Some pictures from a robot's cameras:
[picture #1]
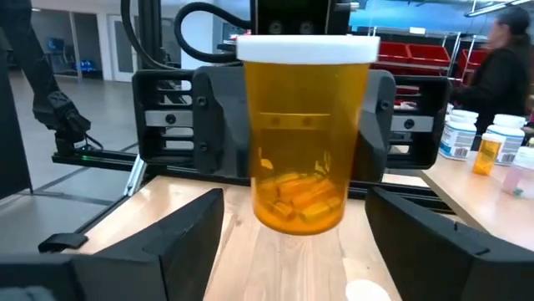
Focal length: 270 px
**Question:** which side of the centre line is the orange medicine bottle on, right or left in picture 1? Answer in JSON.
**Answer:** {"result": "right"}

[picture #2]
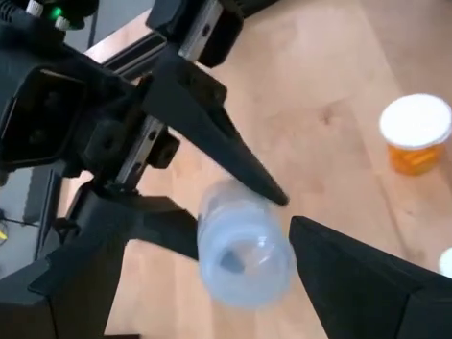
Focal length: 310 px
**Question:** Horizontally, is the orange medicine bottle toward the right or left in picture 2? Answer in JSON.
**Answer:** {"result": "right"}

